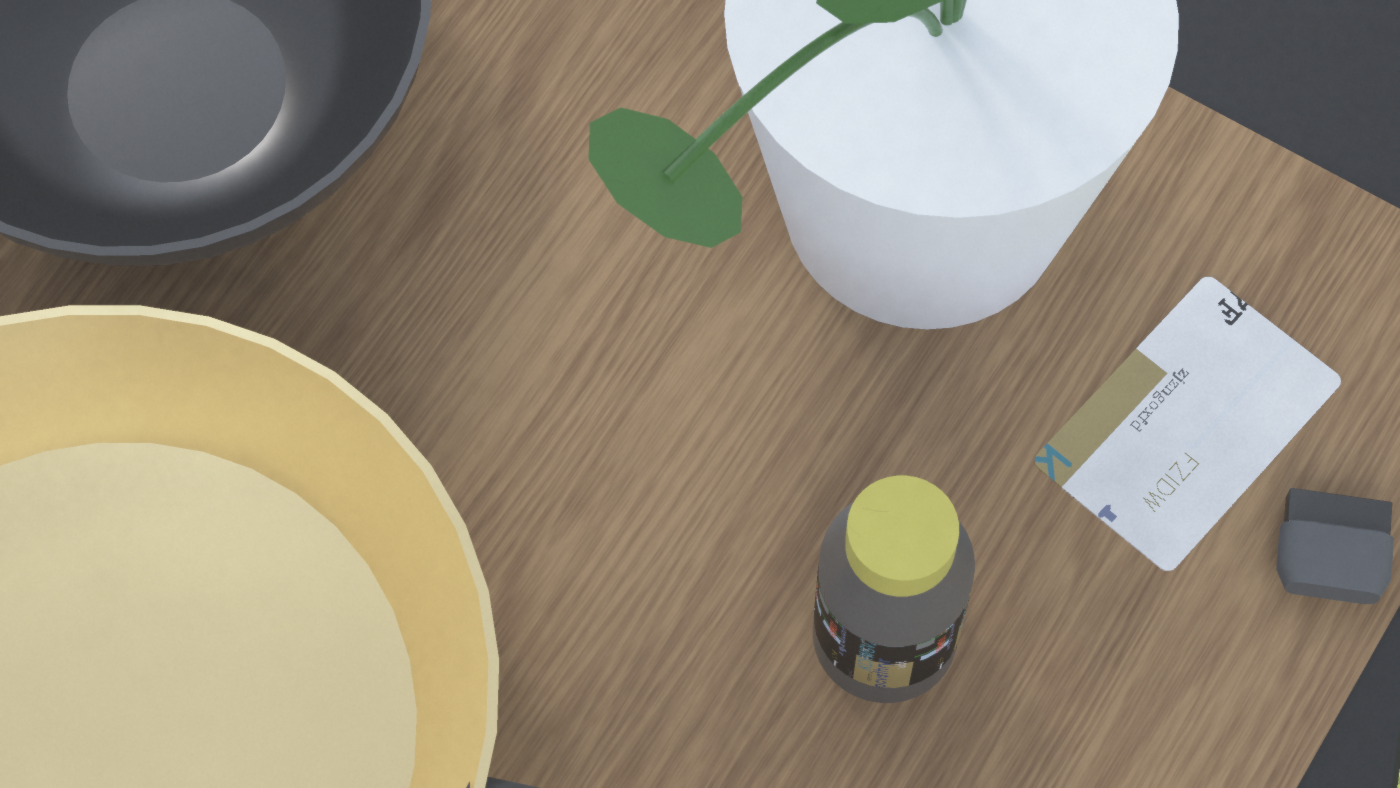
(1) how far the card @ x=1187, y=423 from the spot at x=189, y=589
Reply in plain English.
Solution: My estimate is 306 millimetres.
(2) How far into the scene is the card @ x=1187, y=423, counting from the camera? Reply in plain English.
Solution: Somewhere near 862 millimetres.
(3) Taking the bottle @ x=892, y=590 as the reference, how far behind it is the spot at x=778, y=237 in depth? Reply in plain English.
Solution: The spot at x=778, y=237 is 132 millimetres farther back.
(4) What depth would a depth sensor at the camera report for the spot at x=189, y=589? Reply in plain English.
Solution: About 839 millimetres from the camera.
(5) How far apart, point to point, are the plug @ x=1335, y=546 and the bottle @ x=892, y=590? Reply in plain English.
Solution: Looks like 156 millimetres.
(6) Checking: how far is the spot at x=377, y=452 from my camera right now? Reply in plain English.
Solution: I'd say 821 millimetres.
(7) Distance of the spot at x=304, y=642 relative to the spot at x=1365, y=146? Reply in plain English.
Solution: Straight line: 370 millimetres.
